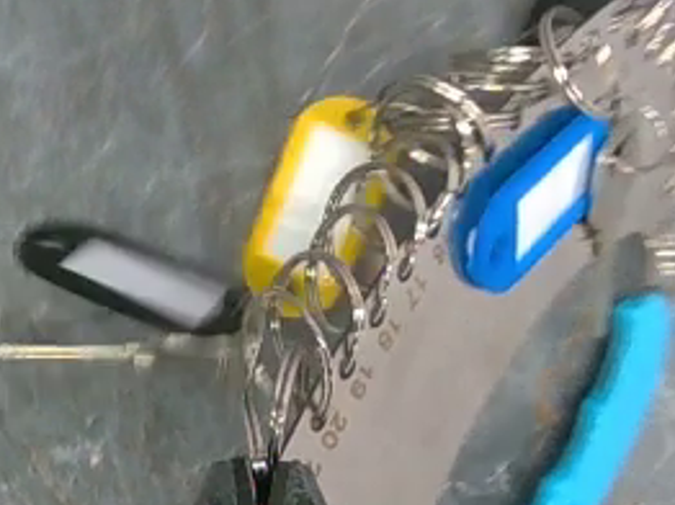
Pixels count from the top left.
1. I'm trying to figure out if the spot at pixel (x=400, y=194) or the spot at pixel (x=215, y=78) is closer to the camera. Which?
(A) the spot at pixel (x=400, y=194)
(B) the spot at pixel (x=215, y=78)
A
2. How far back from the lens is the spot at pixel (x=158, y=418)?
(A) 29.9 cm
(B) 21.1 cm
B
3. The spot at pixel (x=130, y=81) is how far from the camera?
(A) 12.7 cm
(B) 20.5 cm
B
